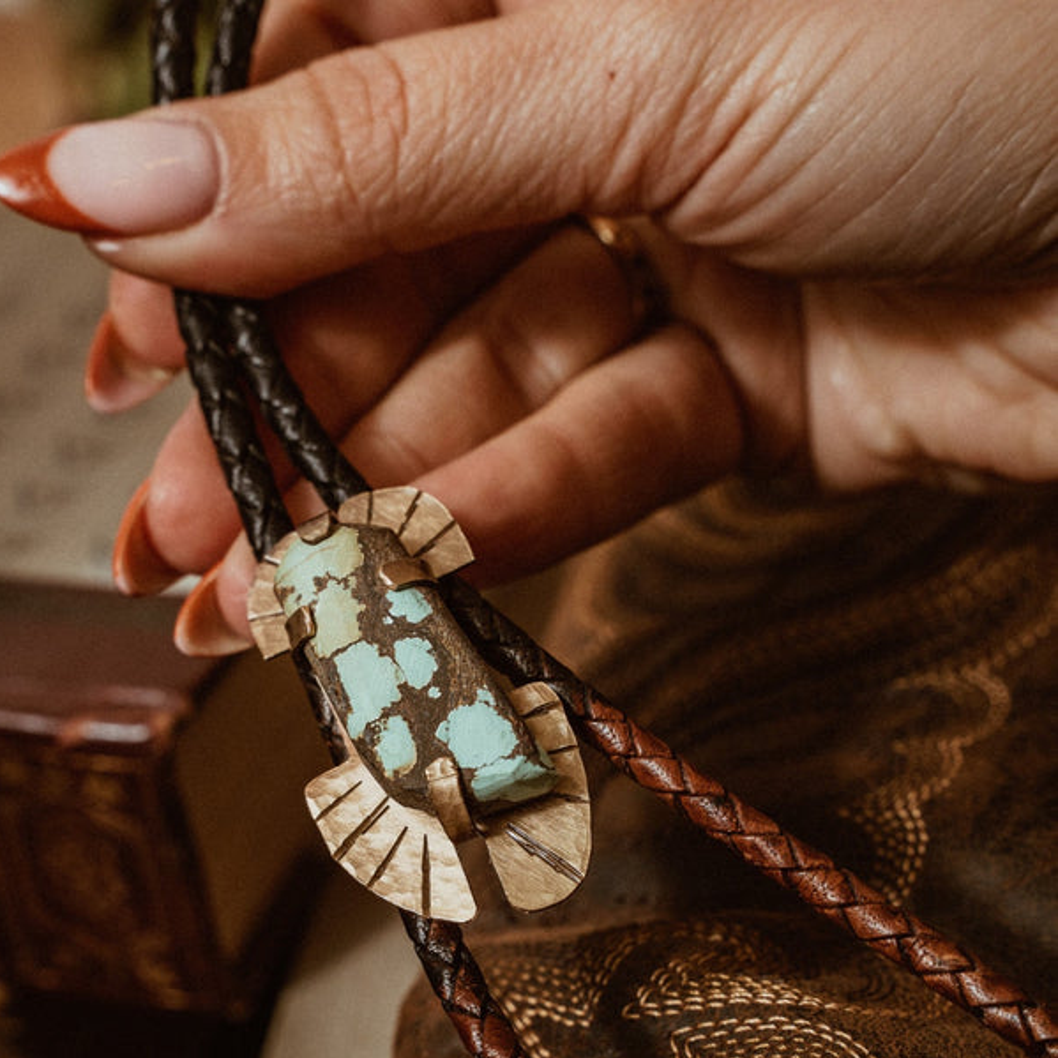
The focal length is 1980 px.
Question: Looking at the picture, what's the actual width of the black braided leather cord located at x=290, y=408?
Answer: ~0.004m

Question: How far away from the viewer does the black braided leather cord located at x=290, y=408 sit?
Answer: ~0.204m

